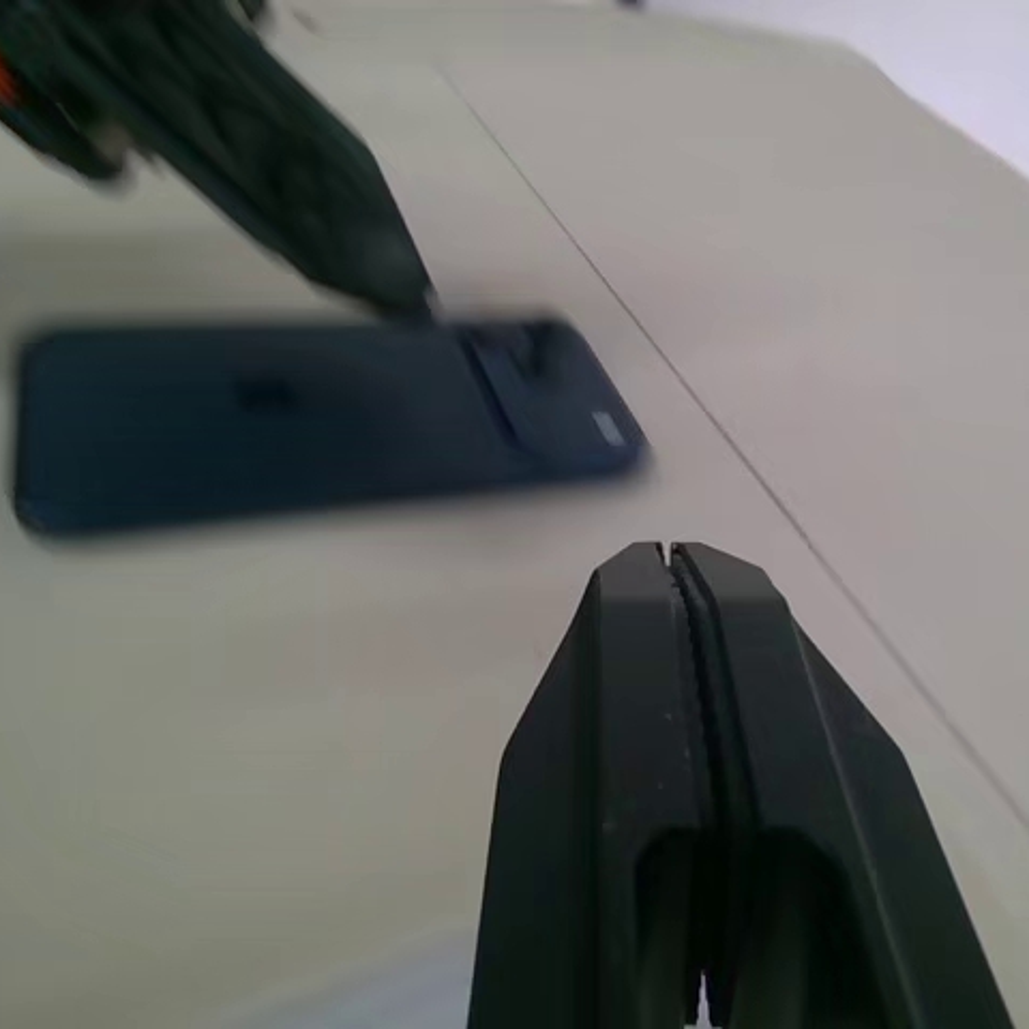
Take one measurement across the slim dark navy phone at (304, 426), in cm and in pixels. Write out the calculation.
Physical size: about 18.1 cm
Edge pixels: (19, 433), (634, 419)
Size in the image = sqrt((634 - 19)^2 + (433 - 419)^2) = 615 px
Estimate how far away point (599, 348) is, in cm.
33.3
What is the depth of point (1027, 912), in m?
0.218
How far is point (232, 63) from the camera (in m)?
0.161
